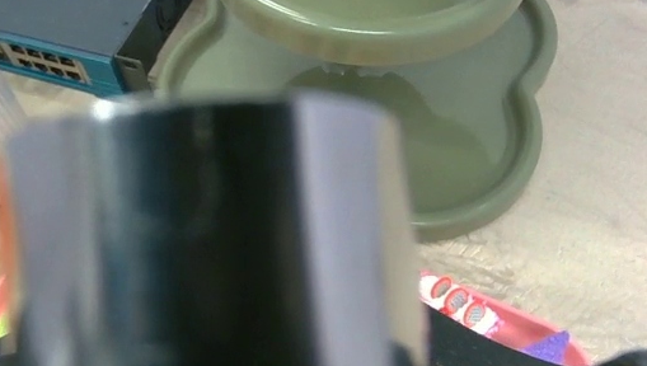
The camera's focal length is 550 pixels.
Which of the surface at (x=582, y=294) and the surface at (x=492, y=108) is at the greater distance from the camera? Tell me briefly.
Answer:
That's the surface at (x=492, y=108).
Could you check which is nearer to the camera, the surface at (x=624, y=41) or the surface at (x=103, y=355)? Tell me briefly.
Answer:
The surface at (x=103, y=355) sits closer.
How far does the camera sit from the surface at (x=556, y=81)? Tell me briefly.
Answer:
Around 39.6 centimeters.
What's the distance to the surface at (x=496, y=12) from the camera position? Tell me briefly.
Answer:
Around 22.9 centimeters.
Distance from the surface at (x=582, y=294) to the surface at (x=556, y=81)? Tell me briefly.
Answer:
Estimated: 15.2 centimeters.
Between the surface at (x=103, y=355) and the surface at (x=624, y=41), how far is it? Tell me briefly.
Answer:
Roughly 43.5 centimeters in a straight line.
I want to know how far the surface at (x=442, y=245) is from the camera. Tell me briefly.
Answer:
Somewhere near 32.7 centimeters.
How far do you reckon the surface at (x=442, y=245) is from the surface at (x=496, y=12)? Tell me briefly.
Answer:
My estimate is 14.3 centimeters.
